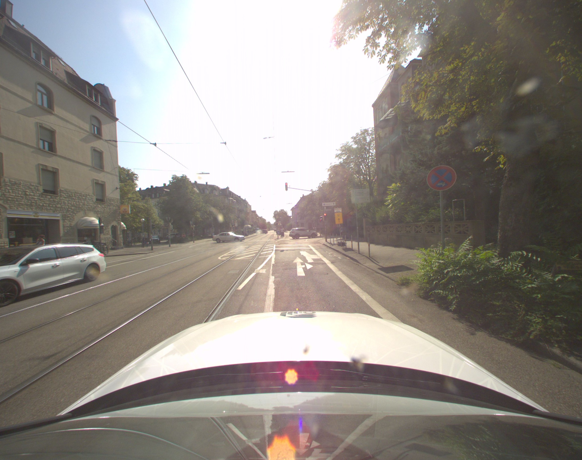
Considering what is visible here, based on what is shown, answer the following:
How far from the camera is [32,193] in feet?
54.4

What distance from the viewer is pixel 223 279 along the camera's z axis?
6802mm

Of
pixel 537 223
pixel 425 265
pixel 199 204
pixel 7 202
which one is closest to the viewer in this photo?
pixel 425 265

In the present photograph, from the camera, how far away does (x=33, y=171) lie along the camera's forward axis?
1674 centimetres

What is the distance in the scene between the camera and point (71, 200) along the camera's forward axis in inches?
778

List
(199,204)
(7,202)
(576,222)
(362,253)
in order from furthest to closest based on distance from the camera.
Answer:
(199,204) > (7,202) > (362,253) > (576,222)

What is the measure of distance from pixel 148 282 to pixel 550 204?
11.6 meters

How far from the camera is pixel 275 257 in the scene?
11700 millimetres

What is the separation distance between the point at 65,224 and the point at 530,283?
93.2 ft

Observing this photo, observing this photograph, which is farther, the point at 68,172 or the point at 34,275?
the point at 68,172

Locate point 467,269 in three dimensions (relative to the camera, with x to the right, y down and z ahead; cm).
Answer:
(306, 72, 387)

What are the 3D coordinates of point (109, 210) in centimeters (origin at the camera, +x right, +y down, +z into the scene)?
(-2058, -195, 2413)

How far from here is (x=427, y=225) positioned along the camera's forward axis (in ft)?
36.5

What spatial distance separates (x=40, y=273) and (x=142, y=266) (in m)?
4.97

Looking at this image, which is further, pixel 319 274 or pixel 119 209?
pixel 119 209

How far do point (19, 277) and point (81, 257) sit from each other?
82.1 inches

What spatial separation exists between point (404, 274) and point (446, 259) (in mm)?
2498

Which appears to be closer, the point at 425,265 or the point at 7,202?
the point at 425,265

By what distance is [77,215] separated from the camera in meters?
20.3

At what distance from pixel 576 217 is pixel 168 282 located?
11.0 meters

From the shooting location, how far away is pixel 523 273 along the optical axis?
336cm

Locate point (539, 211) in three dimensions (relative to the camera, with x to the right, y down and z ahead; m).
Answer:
(6.62, -0.47, 5.90)

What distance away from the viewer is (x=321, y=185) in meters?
41.8
